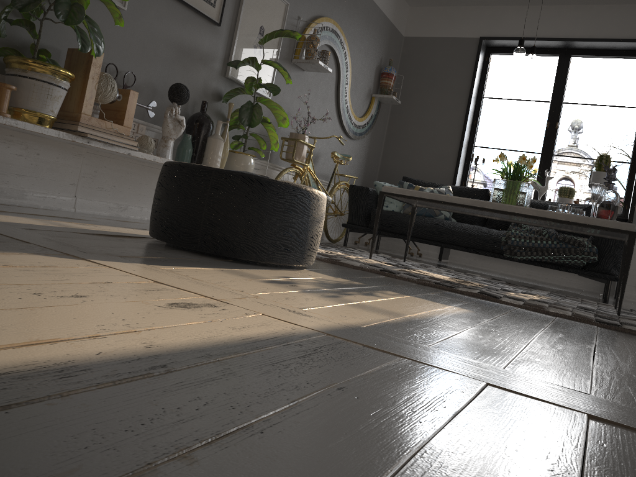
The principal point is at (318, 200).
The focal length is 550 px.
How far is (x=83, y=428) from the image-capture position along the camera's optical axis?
1.63ft

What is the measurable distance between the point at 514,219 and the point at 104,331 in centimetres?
324

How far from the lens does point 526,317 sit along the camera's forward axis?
2.13 m

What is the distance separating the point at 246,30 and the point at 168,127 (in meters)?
1.19

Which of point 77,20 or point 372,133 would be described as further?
point 372,133

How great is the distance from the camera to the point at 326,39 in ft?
16.7

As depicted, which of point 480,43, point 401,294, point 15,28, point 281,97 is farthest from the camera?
point 480,43

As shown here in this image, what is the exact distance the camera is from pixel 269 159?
465 centimetres

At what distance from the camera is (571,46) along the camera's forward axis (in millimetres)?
6005

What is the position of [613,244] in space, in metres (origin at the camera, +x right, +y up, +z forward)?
(2.17, -0.32, 4.05)

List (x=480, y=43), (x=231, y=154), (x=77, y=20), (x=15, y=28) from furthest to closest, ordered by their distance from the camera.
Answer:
(x=480, y=43)
(x=231, y=154)
(x=15, y=28)
(x=77, y=20)

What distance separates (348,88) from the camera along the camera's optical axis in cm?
564

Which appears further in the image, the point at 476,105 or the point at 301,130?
the point at 476,105

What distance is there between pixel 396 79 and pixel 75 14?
4910 mm

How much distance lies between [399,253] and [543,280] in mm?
1583

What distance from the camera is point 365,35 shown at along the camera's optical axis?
5.87 metres

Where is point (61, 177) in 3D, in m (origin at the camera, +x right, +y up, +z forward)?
(-1.37, 0.13, 2.94)

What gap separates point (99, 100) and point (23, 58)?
458mm

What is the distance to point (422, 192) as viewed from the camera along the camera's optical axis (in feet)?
11.2

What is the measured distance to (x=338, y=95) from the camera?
5.49 meters

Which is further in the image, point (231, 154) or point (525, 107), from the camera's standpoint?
point (525, 107)

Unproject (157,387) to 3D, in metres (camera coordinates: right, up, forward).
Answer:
(-0.18, -0.21, 0.63)

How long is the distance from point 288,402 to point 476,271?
5.05 metres
